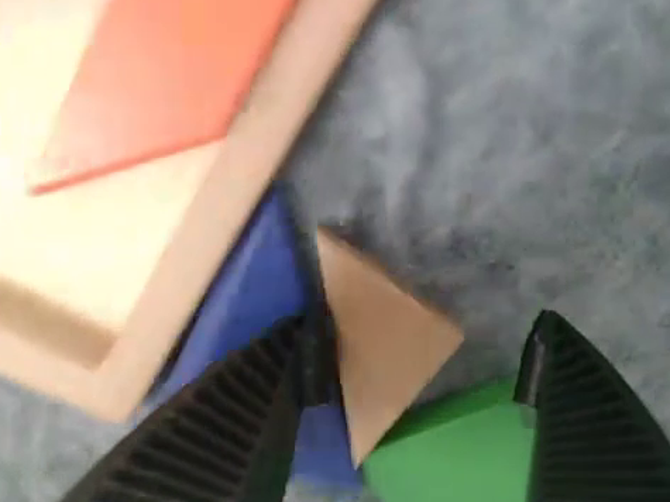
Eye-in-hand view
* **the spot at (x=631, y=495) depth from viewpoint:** 3 inches
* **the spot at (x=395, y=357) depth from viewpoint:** 5 inches
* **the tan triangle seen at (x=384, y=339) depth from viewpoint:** 5 inches
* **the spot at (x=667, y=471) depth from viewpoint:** 3 inches
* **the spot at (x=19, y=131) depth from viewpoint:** 4 inches
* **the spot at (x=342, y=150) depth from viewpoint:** 5 inches
